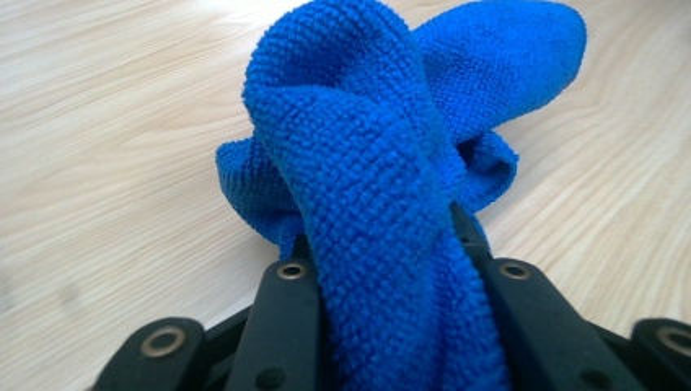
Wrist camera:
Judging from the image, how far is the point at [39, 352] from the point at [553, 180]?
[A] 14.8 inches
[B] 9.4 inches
[B]
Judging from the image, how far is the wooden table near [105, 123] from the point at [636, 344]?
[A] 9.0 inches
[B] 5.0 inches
[A]
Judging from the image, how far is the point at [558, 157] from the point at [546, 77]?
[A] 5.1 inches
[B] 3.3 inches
[B]
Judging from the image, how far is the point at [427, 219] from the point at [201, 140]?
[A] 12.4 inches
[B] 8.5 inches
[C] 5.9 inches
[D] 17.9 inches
[C]
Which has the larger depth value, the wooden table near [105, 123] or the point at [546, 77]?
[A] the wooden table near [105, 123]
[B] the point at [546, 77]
[A]
